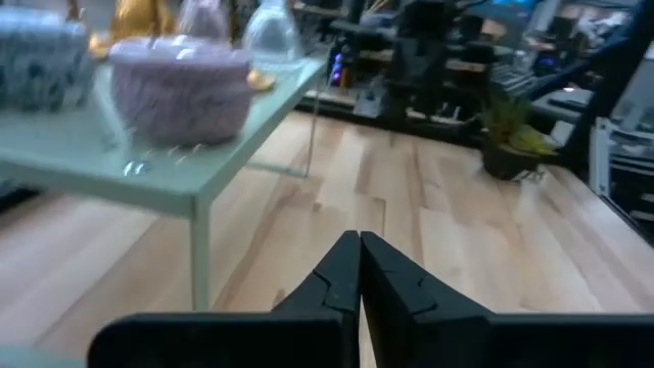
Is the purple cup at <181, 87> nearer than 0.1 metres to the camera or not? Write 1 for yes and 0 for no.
0

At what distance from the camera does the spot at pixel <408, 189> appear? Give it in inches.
It's about 20.8 inches away.

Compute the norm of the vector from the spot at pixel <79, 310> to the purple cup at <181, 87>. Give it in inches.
Roughly 7.8 inches in a straight line.

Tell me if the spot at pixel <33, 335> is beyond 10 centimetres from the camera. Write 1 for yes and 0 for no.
1

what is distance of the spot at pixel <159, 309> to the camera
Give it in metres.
0.266 metres, roughly.

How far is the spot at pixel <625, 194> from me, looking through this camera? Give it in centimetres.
Roughly 59.7 centimetres.

